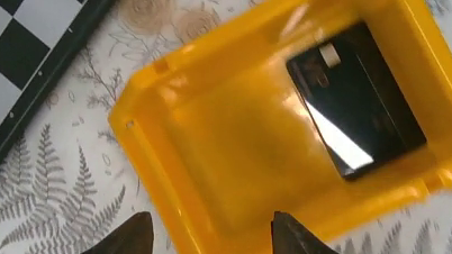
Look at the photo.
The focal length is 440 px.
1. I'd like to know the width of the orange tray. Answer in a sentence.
Width-wise, the orange tray comes in at 115 millimetres.
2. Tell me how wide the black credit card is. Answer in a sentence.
The width across the black credit card works out to 54 millimetres.
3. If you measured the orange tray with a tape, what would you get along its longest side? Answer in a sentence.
The longest side of the orange tray is approximately 177 millimetres.
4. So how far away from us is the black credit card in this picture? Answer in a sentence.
In camera coordinates, the black credit card has a depth of 274 millimetres.
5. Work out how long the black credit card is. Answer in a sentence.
The real-world length of the black credit card comes to approximately 83 millimetres.
